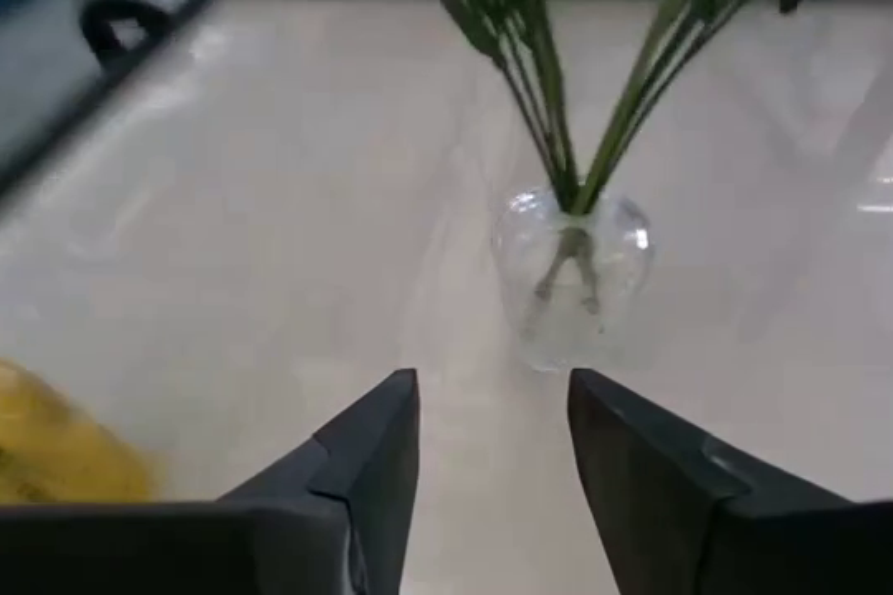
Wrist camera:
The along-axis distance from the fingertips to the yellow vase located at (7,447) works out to 3 in.
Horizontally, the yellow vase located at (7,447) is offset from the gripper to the left.
